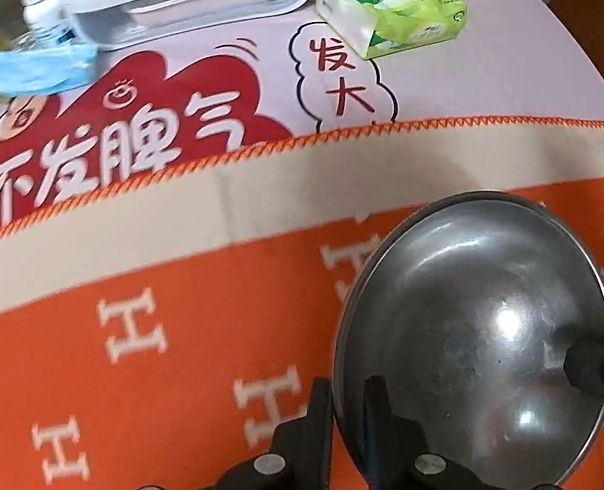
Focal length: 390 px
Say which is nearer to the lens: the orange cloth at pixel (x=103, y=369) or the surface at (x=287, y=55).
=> The orange cloth at pixel (x=103, y=369)
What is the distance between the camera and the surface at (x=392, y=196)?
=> 30.6 centimeters
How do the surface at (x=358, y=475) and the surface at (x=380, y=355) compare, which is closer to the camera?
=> The surface at (x=380, y=355)
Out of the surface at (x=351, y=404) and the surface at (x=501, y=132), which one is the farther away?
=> The surface at (x=501, y=132)
